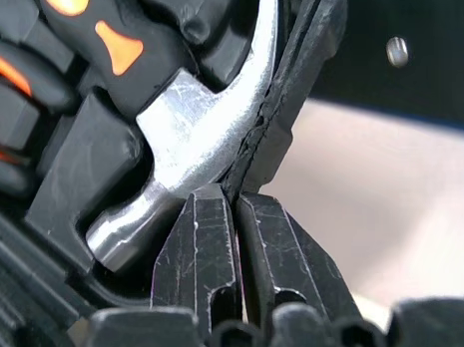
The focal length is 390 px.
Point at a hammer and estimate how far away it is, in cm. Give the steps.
Position in the image: (200, 158)
Opposite edges: (92, 252), (278, 25)
Apparent size = √((278 − 92)² + (252 − 25)²) = 293 px
Actual size ≈ 6.9 cm
Distance = focal length × actual size / apparent size = 390 × 6.9 / 293 = 9.2 cm
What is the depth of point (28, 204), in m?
0.113
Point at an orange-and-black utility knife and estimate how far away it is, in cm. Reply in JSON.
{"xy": [95, 14], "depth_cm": 9.8}
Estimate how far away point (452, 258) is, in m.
0.178
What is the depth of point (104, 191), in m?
0.098
